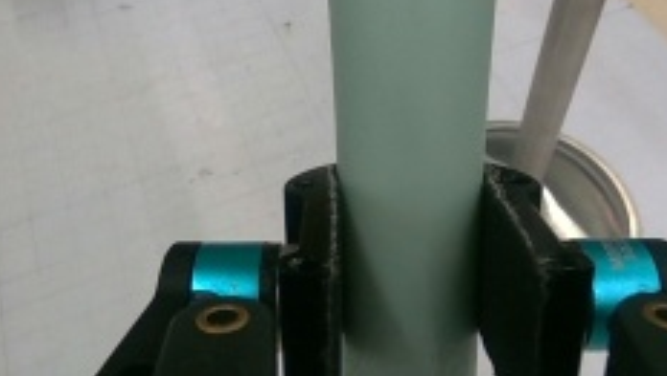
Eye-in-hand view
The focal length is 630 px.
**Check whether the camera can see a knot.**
No.

**Is the pale green handle more than 110 mm from where the picture was taken? If it isn't there, say "n/a".**
No.

